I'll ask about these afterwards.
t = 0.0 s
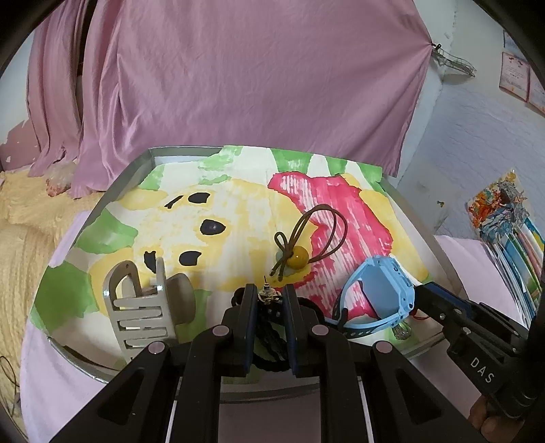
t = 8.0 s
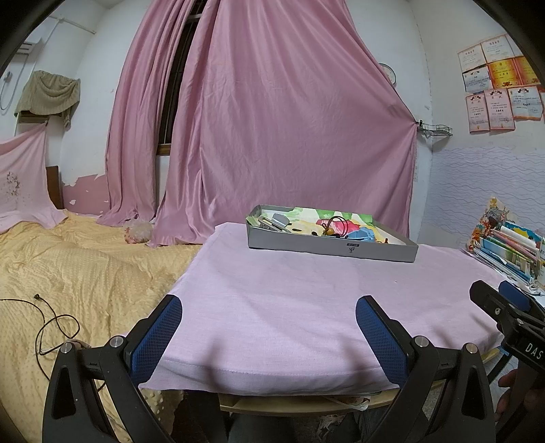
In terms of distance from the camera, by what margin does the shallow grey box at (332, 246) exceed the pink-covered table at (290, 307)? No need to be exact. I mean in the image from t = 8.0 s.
0.14 m behind.
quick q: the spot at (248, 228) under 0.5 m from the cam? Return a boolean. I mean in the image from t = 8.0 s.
true
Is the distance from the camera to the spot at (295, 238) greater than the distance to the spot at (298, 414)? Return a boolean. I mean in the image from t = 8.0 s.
true
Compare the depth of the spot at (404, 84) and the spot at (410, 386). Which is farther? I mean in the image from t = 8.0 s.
Looks like the spot at (404, 84).
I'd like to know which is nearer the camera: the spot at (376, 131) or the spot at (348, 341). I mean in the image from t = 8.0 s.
It's the spot at (348, 341).
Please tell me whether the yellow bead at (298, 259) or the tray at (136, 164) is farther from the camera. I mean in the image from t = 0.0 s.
It's the tray.
